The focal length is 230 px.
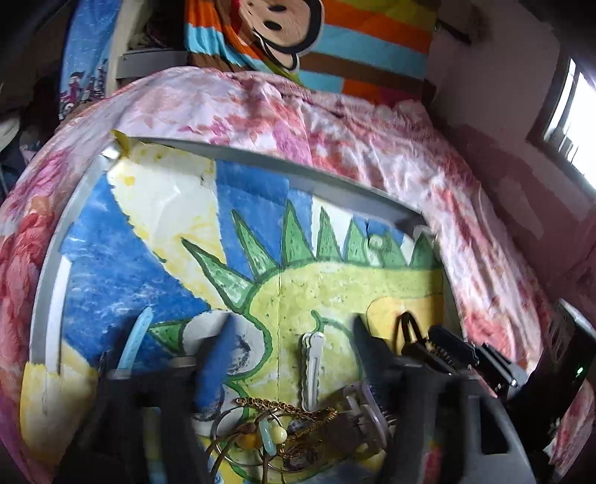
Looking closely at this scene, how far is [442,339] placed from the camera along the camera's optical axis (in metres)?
0.180

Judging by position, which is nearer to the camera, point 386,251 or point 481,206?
point 386,251

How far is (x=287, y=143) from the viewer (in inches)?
10.44

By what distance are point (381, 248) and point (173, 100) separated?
339 millimetres

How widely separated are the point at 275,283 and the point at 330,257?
2.39 inches

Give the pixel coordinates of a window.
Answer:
[574, 123]

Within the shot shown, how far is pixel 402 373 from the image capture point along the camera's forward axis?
0.231ft

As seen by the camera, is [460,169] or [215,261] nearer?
[215,261]

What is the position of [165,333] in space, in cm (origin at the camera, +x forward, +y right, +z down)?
(12.0, -7.9, 4.5)

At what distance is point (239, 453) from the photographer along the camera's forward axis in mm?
101

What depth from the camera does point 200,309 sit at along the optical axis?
13.7cm

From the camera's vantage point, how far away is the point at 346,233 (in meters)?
0.221

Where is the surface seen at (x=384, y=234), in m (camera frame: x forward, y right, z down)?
(0.241, 0.100, -0.028)

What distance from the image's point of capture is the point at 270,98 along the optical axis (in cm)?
36.2

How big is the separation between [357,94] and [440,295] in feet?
4.466

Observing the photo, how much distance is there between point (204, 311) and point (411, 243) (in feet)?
0.753

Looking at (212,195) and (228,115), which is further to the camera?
(228,115)

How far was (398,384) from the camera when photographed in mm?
68
